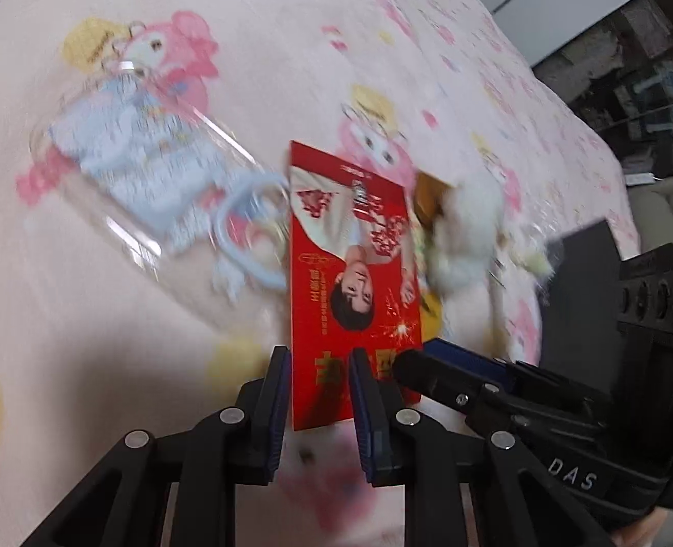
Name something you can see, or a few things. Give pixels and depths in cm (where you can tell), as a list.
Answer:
- clear plastic packet [150,194]
- dark box [581,291]: 25.5 cm

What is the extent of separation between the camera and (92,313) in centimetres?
8.5

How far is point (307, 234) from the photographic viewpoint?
0.14 metres

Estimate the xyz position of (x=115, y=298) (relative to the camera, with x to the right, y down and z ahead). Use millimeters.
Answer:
(-78, 9, 92)

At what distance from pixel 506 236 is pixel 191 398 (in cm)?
28.5

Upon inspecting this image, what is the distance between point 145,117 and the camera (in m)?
0.11

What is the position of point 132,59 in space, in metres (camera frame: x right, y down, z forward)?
(-0.102, -0.110, 0.108)

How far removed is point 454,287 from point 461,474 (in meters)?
0.14

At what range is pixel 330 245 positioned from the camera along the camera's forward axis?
141mm

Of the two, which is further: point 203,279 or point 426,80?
point 426,80

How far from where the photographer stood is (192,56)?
12.8cm

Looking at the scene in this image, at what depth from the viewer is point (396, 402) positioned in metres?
0.09

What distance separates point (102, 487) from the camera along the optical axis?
0.04 metres

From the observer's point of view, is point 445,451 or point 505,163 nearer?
point 445,451

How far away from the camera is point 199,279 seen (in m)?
0.11

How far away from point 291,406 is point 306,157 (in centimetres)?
11.4

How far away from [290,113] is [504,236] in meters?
0.22
